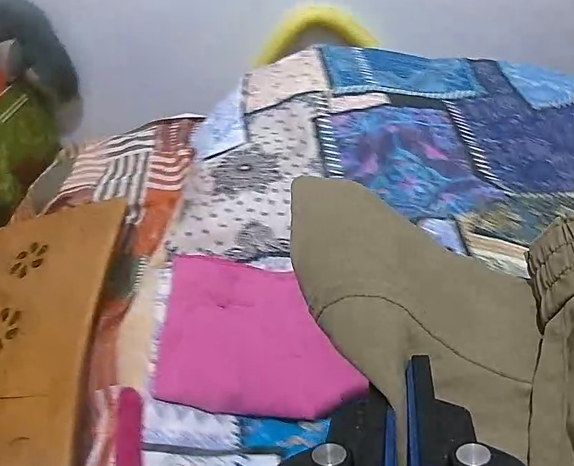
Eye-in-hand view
The distance from the camera to the surface at (541, 11) is 1261 millimetres.
The surface at (143, 83) has a depth from the camera of 1435 millimetres.
Straight-line distance, the surface at (143, 83) to the surface at (290, 339): 1329 millimetres.
A string stretched from the surface at (455, 59) to the surface at (75, 343) would measure 733 millimetres.
The distance separating the surface at (106, 314) and the surface at (31, 305) is roughly 126 millimetres.
